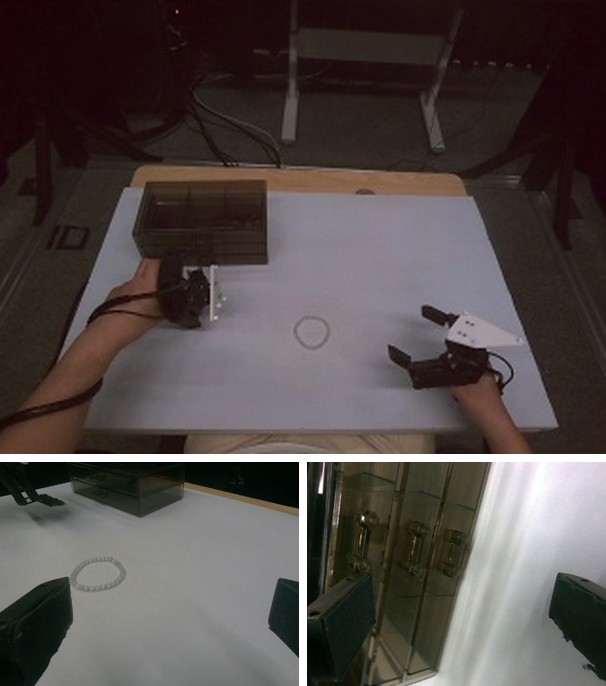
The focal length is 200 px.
Taking depth into account, what's the distance between pixel (x=509, y=558) and the handle at (x=361, y=540)? Use m. Digits only.
=> 0.095
Seen from the camera, which is farther off, pixel (x=344, y=623) or pixel (x=562, y=619)?
=> pixel (x=562, y=619)
Estimate depth: the handle at (x=361, y=540). Use m. Digits only.
=> 0.110
Less than 0.06m between the lens and pixel (x=322, y=511)? Reply YES or NO.
=> NO.
Distance from camera to pixel (x=551, y=607): does it exceed 0.04m? Reply YES or NO.
=> YES.
quick q: pixel (x=509, y=558) farther from cam than pixel (x=324, y=578)? Reply YES or NO.
=> YES.
